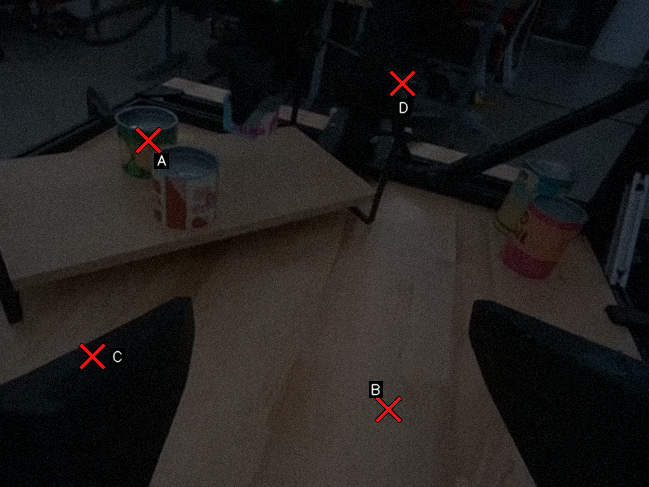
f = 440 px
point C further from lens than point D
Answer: No.
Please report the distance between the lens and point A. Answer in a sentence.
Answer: Its depth is about 444 millimetres.
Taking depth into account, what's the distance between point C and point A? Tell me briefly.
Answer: Roughly 420 millimetres in a straight line.
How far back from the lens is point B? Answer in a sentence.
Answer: It's about 352 millimetres away.
